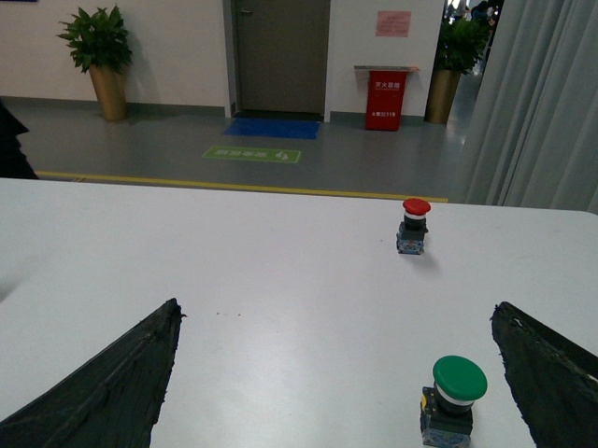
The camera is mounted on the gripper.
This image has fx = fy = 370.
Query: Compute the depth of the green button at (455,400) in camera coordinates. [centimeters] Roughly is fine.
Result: approx. 26 centimeters
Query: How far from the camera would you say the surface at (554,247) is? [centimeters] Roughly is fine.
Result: approx. 56 centimeters
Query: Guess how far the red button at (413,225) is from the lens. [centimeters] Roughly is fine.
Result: approx. 51 centimeters
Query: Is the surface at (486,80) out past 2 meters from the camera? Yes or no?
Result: no
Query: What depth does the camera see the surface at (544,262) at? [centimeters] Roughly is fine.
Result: approx. 52 centimeters
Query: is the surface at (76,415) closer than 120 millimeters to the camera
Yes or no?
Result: yes
